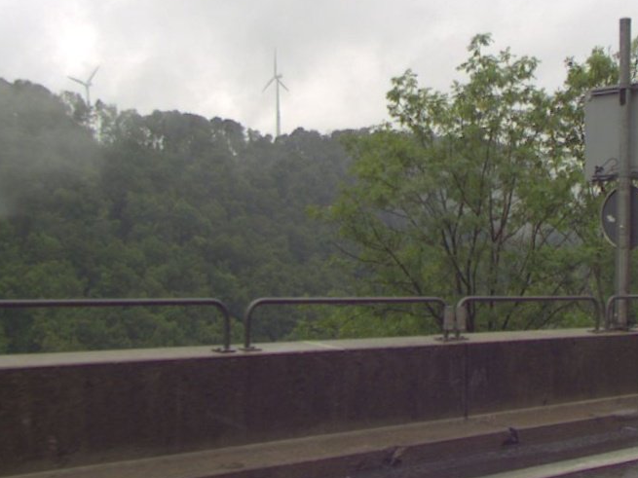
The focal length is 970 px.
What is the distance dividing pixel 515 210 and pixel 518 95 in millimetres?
2576

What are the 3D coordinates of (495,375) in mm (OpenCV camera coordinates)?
(1735, 1284, 9365)

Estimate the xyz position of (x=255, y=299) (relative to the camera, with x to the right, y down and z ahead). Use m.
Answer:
(-0.49, 0.46, 7.69)

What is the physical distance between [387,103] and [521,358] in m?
11.1

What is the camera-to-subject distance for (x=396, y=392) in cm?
849

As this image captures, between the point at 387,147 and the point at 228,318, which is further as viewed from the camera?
the point at 387,147

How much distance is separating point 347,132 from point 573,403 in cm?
1085

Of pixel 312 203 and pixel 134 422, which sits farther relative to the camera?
pixel 312 203

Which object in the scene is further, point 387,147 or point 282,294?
point 387,147

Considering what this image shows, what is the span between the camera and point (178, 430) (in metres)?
7.14

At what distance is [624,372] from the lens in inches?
422

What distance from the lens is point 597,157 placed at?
38.6ft

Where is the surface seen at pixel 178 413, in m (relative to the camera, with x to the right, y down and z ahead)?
(-1.02, 1.23, 7.13)

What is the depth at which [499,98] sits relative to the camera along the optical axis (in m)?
19.1

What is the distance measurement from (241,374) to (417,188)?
10.0m

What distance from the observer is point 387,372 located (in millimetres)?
8408

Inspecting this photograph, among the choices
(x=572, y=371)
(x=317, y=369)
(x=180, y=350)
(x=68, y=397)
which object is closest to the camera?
(x=68, y=397)

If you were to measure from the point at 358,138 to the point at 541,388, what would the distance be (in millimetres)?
10861

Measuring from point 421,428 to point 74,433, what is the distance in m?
3.04

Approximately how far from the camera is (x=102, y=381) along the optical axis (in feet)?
22.2

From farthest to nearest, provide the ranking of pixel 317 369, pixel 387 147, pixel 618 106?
pixel 387 147, pixel 618 106, pixel 317 369

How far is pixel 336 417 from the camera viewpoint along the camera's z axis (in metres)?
8.07

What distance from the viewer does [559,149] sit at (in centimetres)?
2044
